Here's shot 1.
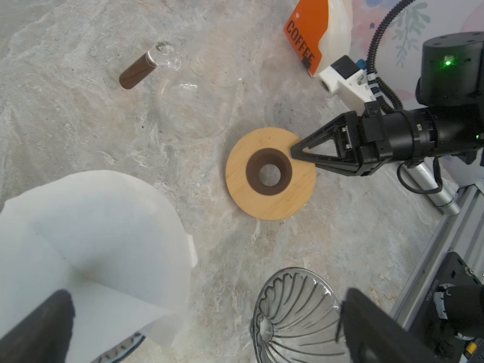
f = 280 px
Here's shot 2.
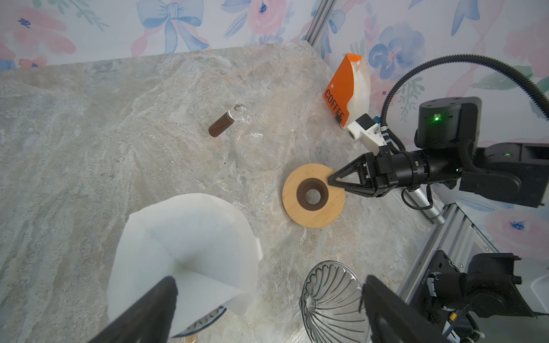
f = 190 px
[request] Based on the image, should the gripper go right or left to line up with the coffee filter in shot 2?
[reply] Left.
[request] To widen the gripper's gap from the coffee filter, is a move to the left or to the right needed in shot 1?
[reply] Right.
